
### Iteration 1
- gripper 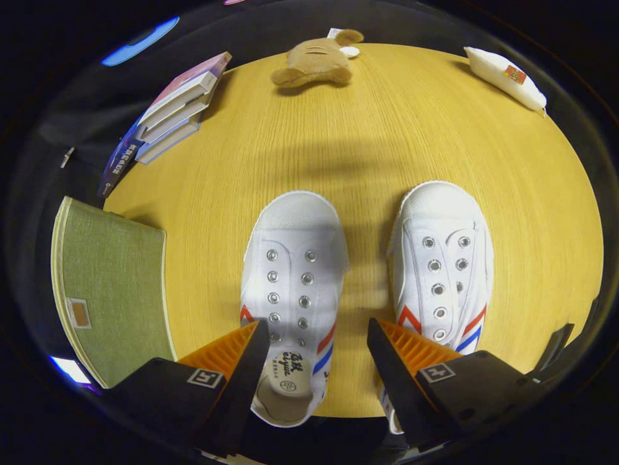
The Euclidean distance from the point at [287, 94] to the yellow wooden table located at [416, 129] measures 207 mm.
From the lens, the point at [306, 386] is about 125 mm away.
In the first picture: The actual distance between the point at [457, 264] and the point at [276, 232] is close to 140 mm.
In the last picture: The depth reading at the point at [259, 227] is 176 mm.

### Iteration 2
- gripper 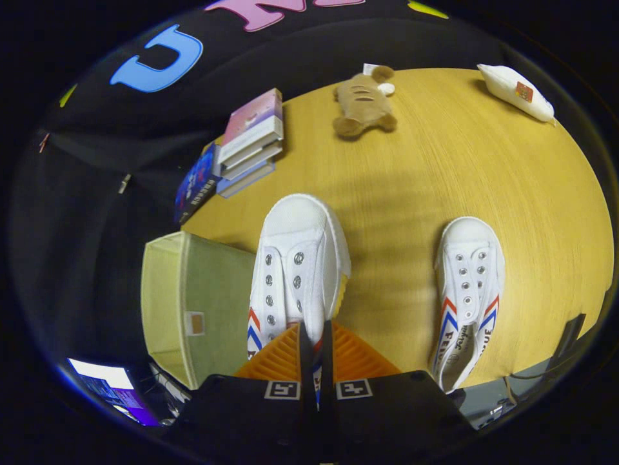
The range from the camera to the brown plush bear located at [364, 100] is 320 mm.
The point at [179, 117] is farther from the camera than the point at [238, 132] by 183 mm.

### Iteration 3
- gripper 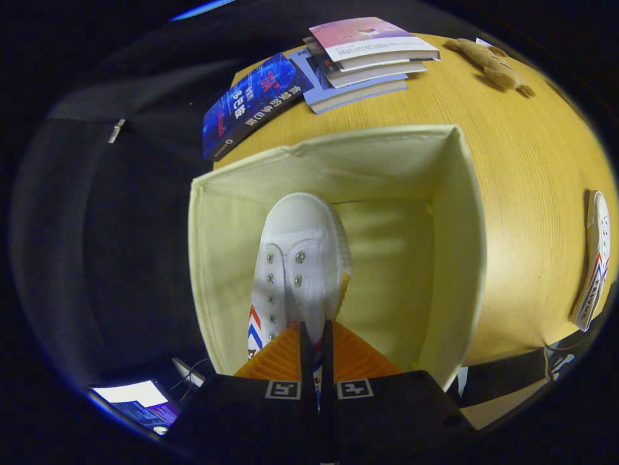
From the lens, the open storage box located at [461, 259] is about 109 mm away.

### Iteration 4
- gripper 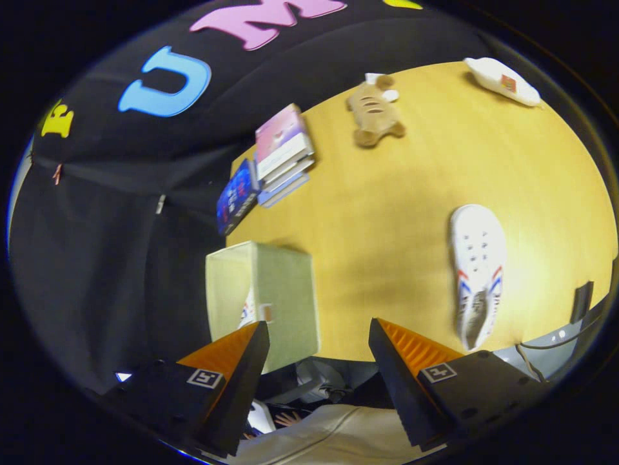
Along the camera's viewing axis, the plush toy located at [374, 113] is 377 mm out.
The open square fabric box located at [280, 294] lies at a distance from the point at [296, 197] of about 306 mm.
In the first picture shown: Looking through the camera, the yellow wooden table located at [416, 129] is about 194 mm away.
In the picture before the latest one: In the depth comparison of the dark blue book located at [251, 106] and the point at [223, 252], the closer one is the point at [223, 252].
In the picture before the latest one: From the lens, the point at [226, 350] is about 174 mm away.
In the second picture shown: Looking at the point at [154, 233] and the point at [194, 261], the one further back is the point at [154, 233].
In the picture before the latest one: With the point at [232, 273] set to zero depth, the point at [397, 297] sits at 40 mm.
